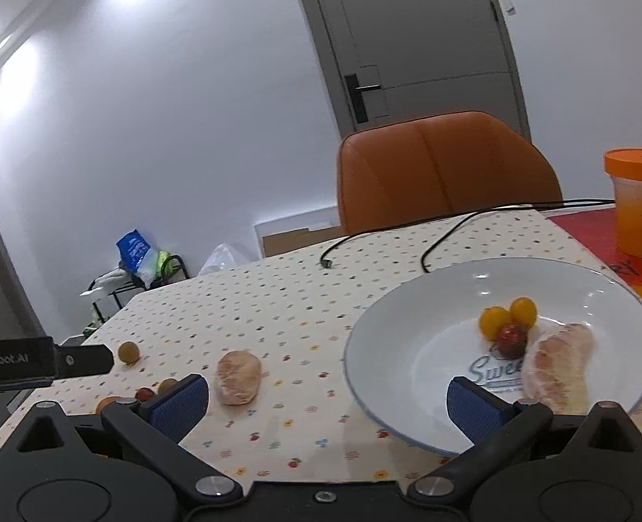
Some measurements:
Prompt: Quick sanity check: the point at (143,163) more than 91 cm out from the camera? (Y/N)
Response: Y

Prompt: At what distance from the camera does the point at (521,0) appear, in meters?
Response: 1.079 m

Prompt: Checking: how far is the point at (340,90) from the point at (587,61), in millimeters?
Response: 1065 mm

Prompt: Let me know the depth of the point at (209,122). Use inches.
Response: 67.4 in

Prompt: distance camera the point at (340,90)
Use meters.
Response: 1.584 m

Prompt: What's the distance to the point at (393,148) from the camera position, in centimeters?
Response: 69.3 cm

